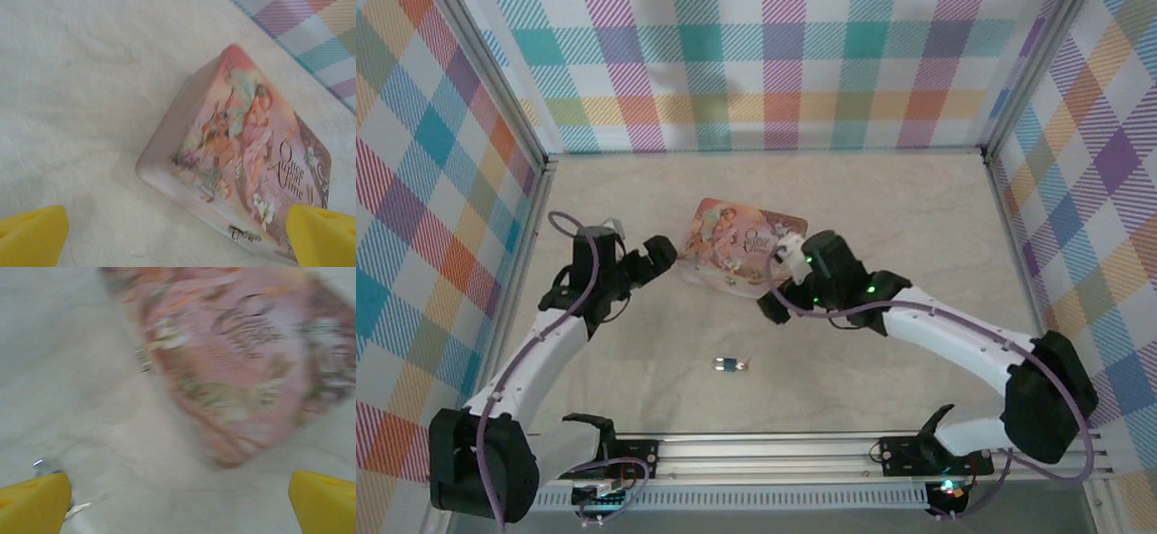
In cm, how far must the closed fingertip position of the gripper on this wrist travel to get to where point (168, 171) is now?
9.1

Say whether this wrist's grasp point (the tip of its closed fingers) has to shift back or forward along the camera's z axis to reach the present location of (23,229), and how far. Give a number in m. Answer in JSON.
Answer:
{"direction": "back", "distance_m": 0.024}

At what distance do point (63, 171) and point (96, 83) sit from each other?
99 mm

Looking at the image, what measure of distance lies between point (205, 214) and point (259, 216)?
5.6 cm

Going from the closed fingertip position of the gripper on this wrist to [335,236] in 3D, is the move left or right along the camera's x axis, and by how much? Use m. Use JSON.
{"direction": "right", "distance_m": 0.048}

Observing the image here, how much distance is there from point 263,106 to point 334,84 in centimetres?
53.3

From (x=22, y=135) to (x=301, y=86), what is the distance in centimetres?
55.8

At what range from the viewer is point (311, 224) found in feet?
0.25

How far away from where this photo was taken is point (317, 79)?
24.48 inches

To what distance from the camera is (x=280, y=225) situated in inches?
9.17

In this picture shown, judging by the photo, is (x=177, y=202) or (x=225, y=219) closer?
(x=225, y=219)

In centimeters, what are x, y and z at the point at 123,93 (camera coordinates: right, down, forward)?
(-6.0, -4.7, 25.6)

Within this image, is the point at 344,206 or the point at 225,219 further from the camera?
the point at 344,206

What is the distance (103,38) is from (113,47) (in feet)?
0.05

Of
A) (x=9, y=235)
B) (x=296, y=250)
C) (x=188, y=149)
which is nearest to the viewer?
(x=9, y=235)

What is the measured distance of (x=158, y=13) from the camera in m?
0.31

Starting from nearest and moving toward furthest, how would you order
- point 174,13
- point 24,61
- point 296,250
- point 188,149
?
point 296,250, point 188,149, point 24,61, point 174,13

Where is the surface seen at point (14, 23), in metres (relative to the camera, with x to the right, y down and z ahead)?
(-0.154, -0.106, 0.207)

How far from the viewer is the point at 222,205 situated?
194mm

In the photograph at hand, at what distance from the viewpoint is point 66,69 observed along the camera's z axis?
0.23 meters

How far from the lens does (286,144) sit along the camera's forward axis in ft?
0.89

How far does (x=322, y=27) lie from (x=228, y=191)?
1.601 ft

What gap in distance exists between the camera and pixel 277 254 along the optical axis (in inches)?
9.60

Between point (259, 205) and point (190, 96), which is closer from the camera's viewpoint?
point (259, 205)

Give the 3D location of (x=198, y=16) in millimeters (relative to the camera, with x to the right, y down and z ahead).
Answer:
(39, -196, 361)

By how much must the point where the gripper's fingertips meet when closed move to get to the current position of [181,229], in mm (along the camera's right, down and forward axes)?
(7, 80, 170)

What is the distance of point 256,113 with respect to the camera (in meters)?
0.25
